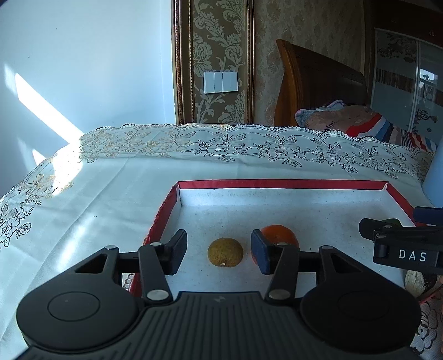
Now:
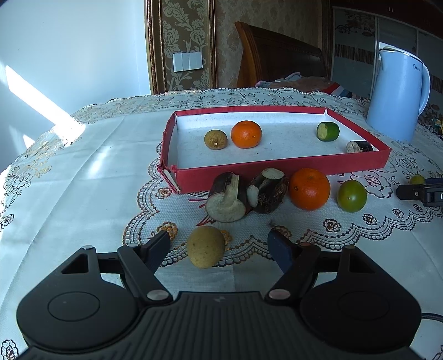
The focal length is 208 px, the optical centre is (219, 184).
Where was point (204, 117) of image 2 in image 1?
[220, 192]
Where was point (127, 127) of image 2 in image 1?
[124, 182]
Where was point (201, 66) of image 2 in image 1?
[235, 89]
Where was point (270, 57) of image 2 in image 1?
[313, 81]
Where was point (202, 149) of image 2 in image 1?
[205, 261]
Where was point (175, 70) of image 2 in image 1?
[205, 91]
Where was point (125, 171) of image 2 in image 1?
hidden
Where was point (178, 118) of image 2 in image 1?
[182, 191]
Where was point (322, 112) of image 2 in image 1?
[381, 187]
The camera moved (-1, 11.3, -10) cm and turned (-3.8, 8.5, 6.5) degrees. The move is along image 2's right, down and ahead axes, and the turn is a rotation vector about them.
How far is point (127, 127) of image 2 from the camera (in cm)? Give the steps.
Match in image 1: (124, 182)
Lens distortion: too large to triangulate
Depth ~ 38.0 cm
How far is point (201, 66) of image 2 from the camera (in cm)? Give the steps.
Match in image 1: (235, 89)
Lens distortion: too large to triangulate
Depth ~ 92.8 cm
